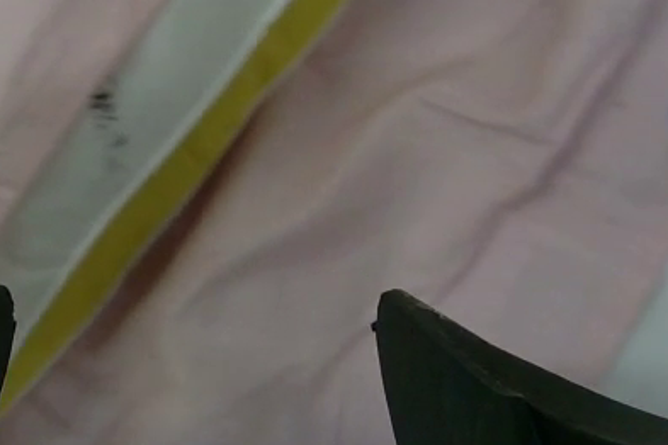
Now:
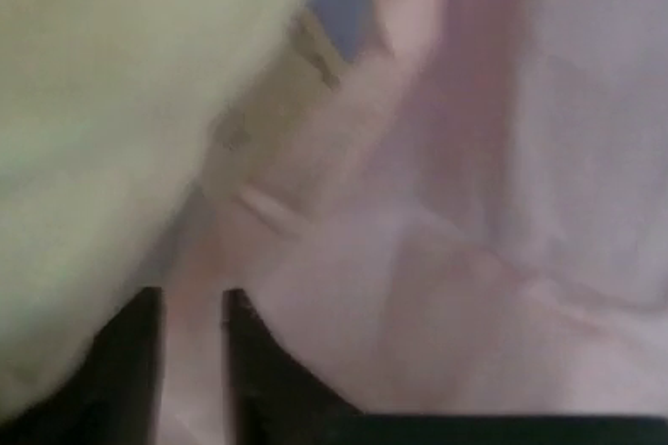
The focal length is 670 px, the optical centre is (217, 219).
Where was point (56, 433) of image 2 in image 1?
on the gripper
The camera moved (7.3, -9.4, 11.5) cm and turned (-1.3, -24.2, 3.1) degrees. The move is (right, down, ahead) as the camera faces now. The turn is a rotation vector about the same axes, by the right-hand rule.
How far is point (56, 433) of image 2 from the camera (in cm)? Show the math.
In image 1: it moves with the camera, so can't triangulate
Depth ≈ 8.2 cm
